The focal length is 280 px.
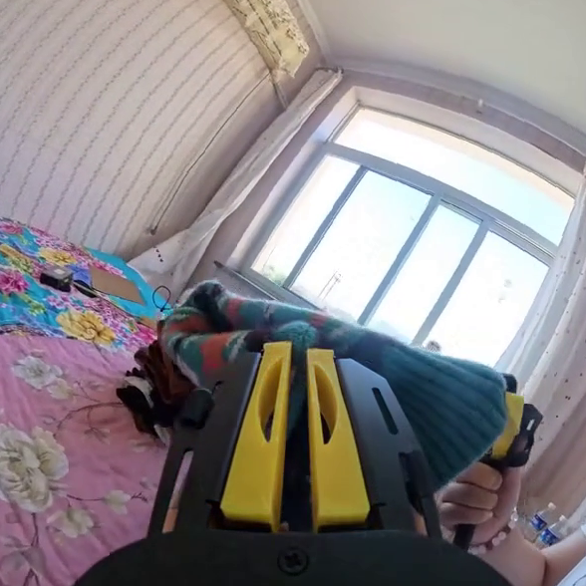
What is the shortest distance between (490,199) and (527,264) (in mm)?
491

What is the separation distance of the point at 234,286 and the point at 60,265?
1.070 m

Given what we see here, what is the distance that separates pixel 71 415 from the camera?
15.84 inches

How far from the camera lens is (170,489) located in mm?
57

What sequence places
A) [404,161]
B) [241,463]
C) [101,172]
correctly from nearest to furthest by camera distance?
1. [241,463]
2. [101,172]
3. [404,161]

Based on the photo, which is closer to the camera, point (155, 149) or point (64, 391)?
point (64, 391)

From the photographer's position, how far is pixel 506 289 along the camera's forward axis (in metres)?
1.347

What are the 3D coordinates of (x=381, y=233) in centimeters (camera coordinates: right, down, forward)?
(55.7, -39.0, 174.3)

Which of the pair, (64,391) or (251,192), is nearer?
(64,391)

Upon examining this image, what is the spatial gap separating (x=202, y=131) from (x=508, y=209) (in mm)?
2017

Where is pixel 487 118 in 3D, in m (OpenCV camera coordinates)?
(1.241, -1.218, 1.412)

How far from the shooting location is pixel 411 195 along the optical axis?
173.1 cm

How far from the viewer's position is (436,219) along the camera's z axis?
1.630m

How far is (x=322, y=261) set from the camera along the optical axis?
6.083ft

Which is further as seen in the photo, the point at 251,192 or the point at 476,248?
the point at 251,192

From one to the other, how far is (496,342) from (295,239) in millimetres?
1430

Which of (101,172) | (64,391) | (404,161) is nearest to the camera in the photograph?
(64,391)

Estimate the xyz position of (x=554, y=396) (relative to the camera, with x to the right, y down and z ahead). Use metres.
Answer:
(1.187, 0.407, 0.867)

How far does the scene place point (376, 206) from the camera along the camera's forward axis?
1.805m

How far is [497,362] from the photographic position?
1.125 m

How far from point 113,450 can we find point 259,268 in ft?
5.490

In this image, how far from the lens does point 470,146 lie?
167.9 centimetres

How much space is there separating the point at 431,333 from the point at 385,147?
140.8cm
